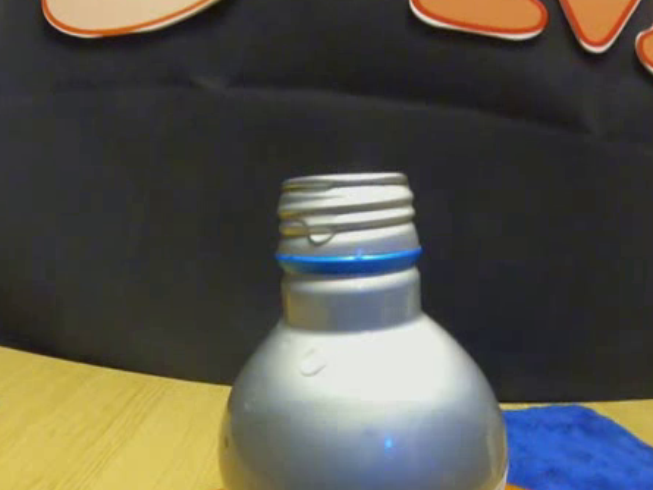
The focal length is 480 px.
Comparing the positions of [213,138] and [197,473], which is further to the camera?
[213,138]

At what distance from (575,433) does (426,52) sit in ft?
1.201

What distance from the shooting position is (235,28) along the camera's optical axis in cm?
34.6

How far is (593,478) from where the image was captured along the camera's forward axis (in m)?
0.245

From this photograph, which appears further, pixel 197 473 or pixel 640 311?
pixel 640 311

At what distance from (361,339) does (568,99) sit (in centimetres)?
35.6

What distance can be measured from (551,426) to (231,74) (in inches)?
16.31

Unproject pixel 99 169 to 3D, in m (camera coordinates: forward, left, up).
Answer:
(0.374, 0.200, 0.078)

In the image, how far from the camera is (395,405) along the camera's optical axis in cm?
7.8

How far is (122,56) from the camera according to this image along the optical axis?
35.5cm

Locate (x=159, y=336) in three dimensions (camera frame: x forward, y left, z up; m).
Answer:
(0.403, 0.155, -0.093)

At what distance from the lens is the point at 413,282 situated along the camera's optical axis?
0.091 m

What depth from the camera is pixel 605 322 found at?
1.265ft

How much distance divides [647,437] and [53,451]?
19.92 inches

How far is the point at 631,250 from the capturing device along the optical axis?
0.368 m

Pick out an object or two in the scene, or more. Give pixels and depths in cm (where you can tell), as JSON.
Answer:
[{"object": "water bottle", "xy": [364, 477]}, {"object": "blue cloth", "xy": [589, 458], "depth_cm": 26.9}, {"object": "wooden table", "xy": [9, 470], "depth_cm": 22.7}]

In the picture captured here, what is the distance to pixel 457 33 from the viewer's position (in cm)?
33.2

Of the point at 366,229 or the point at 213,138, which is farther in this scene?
the point at 213,138
